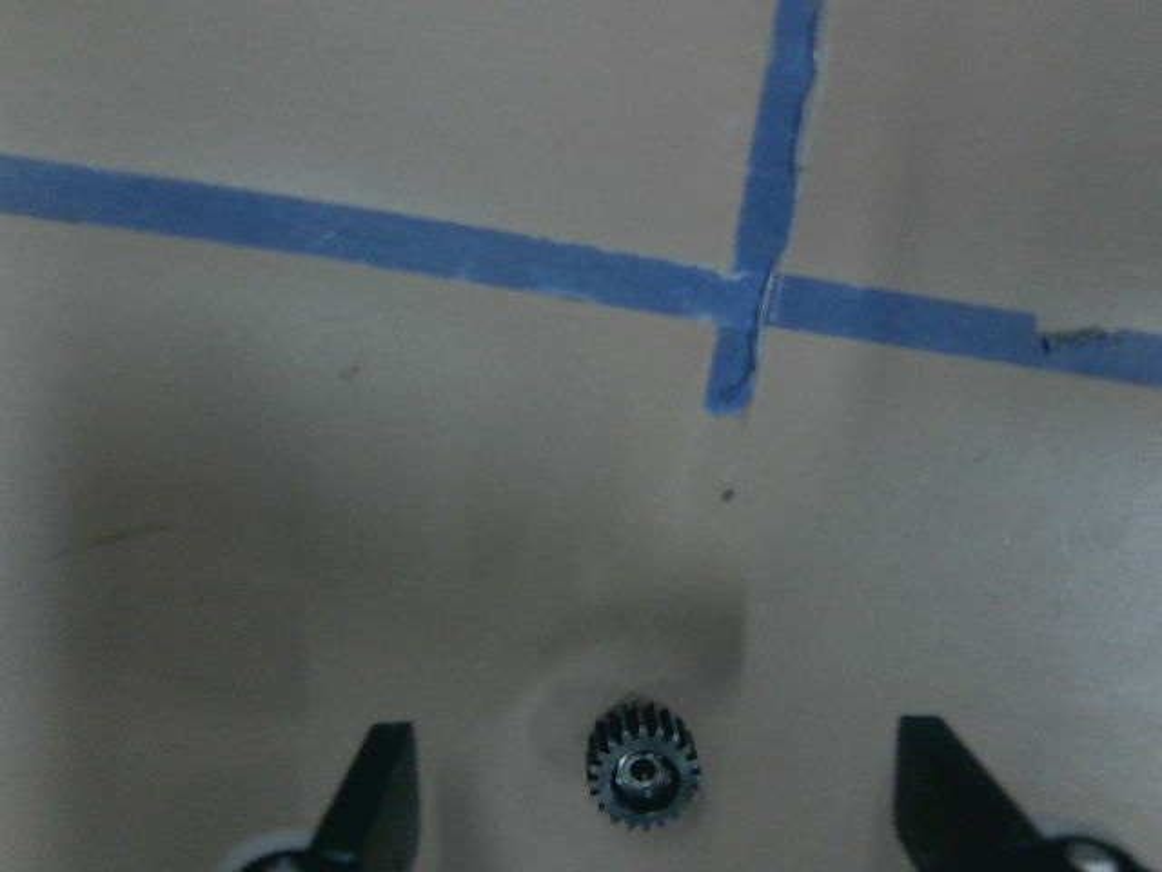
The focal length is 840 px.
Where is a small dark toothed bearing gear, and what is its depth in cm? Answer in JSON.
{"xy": [643, 771], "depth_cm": 16.6}
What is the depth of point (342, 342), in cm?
15.5
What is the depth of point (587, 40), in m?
0.149
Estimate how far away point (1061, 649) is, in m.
0.171
